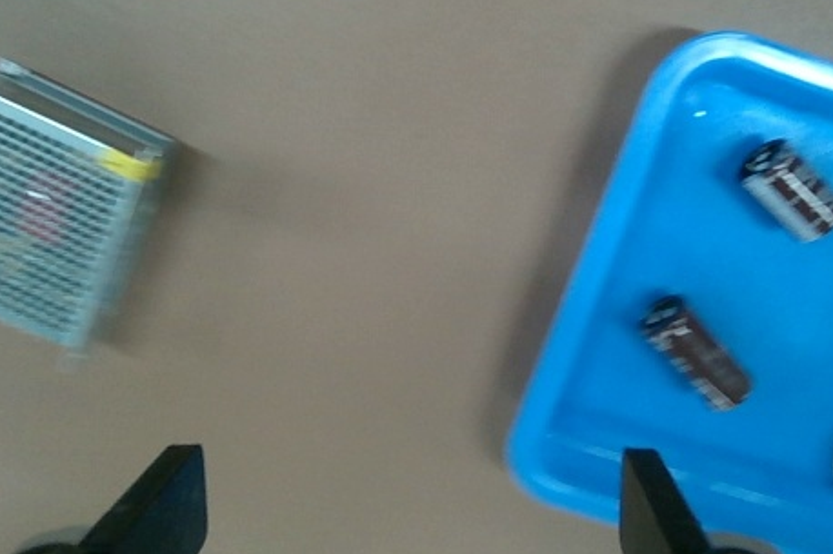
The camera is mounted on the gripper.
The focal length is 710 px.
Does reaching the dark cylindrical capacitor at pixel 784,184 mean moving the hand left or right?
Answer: Right
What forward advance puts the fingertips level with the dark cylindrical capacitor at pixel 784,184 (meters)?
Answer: 0.18 m
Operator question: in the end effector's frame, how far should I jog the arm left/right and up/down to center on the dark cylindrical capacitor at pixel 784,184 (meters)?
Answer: Right: 0.17 m; up: 0.06 m
